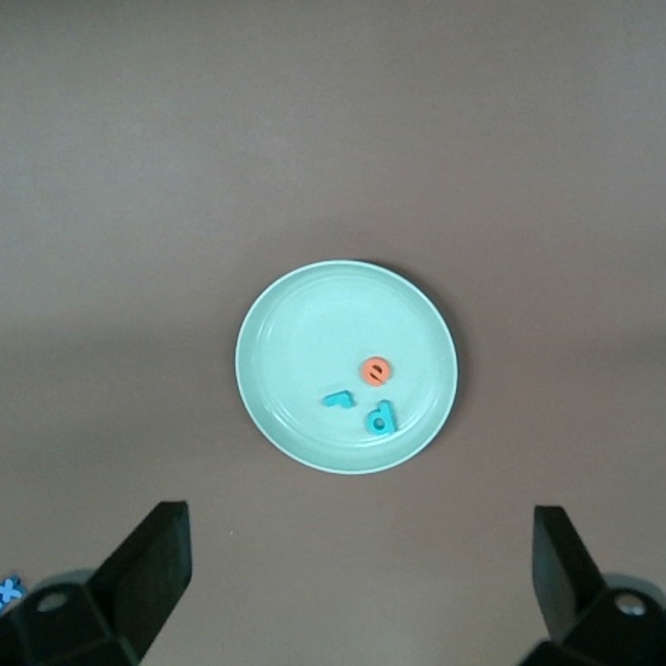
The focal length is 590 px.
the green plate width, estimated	20cm
